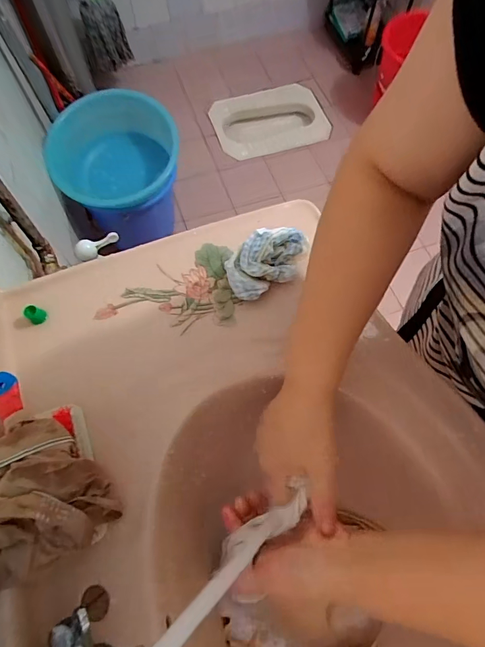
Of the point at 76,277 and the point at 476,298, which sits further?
the point at 76,277

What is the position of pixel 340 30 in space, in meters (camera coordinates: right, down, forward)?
(0.372, -1.115, 1.448)

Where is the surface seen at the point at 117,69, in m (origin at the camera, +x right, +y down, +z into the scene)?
(-0.430, -0.875, 1.311)

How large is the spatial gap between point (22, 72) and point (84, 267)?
752mm

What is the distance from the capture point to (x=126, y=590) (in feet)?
1.123

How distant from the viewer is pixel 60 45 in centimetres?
114.6

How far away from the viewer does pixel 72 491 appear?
1.065ft

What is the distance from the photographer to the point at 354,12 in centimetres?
146.9

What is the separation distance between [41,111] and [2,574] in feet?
3.410

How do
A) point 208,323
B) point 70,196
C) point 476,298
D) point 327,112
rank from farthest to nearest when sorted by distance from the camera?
1. point 327,112
2. point 70,196
3. point 208,323
4. point 476,298

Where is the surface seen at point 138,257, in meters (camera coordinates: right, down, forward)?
(-0.126, -0.081, 0.463)

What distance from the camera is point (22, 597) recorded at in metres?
0.328

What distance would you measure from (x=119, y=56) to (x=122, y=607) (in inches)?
56.84

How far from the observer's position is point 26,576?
12.06 inches

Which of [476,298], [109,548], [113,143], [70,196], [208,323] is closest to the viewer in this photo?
[476,298]

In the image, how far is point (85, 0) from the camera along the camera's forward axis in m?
1.102

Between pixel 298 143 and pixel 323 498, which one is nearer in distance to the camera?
pixel 323 498

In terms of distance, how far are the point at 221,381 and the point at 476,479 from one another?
0.271m

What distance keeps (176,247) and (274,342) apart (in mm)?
168

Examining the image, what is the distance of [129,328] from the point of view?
17.10 inches

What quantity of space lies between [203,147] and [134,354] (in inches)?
44.05

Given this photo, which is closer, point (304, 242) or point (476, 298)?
point (476, 298)

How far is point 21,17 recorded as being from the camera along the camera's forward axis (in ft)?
3.473
